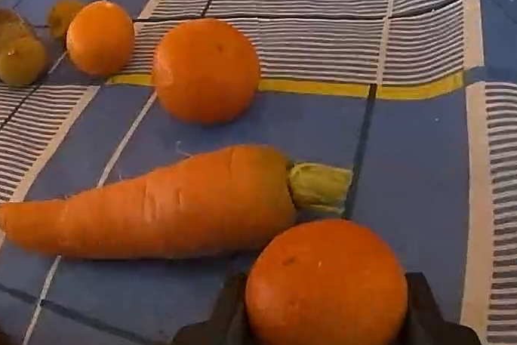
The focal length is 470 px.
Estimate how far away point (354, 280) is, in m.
0.10
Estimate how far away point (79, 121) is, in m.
0.19
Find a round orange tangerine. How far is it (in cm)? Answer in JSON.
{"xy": [327, 301], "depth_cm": 9.3}
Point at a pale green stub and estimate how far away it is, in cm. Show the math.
Pixel: (319, 187)
Opposite edges: (289, 182), (347, 191)
Apparent span = sqrt((347 - 289)^2 + (191 - 182)^2) = 59 px
True span ≈ 1.7 cm
Depth = focal length * true span / apparent span = 470 * 1.7 / 59 = 13.5 cm
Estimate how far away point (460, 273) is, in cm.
12.4
